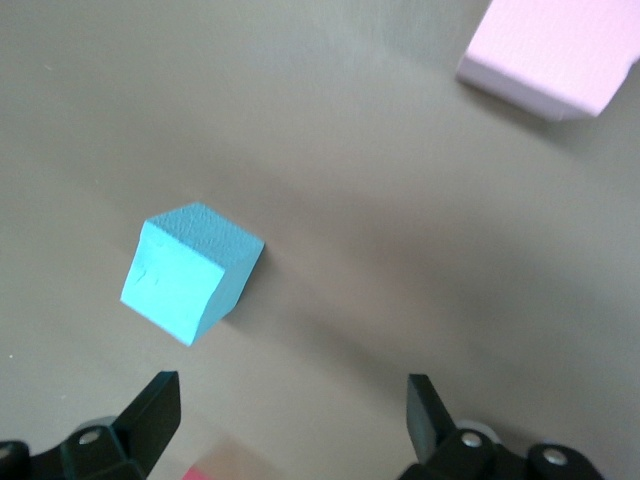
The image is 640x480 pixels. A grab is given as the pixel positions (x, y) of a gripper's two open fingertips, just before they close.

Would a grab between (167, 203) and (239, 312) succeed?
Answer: Yes

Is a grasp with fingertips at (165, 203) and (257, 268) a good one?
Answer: Yes

